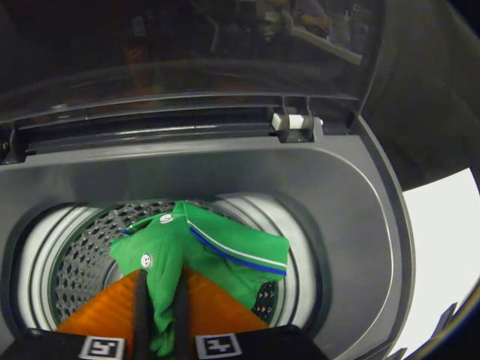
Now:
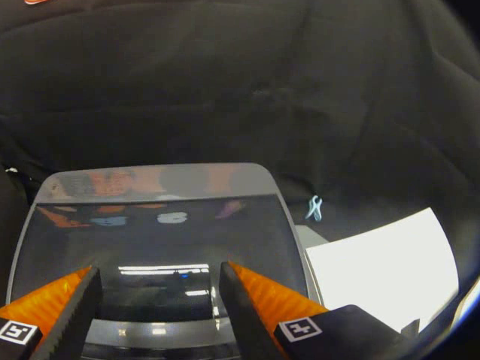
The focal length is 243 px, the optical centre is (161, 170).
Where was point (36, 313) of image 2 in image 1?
on the gripper
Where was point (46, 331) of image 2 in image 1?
on the gripper
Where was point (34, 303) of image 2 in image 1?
on the gripper
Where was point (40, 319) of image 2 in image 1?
on the gripper
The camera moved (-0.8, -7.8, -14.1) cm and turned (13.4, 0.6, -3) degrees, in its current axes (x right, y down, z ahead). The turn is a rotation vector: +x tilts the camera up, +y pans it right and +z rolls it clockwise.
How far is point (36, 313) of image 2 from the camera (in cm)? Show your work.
In image 1: it moves with the camera, so can't triangulate
Depth ~ 8.4 cm
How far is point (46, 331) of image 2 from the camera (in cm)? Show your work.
In image 1: it moves with the camera, so can't triangulate
Depth ~ 7.2 cm
